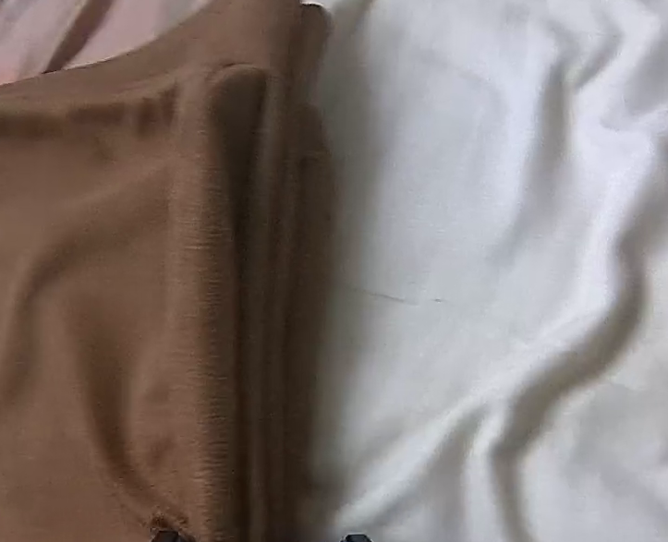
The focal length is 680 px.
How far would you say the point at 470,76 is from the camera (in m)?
0.213

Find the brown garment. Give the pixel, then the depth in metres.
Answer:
[42, 352], 0.205 metres

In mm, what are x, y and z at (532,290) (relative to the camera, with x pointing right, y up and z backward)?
(51, -4, -172)

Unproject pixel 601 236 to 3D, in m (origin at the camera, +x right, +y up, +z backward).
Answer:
(0.070, 0.011, -0.171)

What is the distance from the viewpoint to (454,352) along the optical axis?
0.564ft

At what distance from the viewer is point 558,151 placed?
0.188 m

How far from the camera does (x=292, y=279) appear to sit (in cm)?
20.1

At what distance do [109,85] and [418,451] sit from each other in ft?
0.596

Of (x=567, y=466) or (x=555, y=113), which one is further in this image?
(x=555, y=113)

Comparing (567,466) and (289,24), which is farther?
(289,24)

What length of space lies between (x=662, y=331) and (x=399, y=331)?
6.9 centimetres

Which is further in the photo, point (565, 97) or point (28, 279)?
point (28, 279)

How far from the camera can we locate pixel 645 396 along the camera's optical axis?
0.150m

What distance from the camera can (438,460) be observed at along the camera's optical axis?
159mm

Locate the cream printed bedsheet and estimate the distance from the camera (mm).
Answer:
(606, 204), 175 mm

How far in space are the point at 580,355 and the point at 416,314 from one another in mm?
45

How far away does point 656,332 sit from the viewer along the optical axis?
0.156 m

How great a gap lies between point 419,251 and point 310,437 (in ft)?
0.192

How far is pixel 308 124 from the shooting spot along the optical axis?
0.220 meters
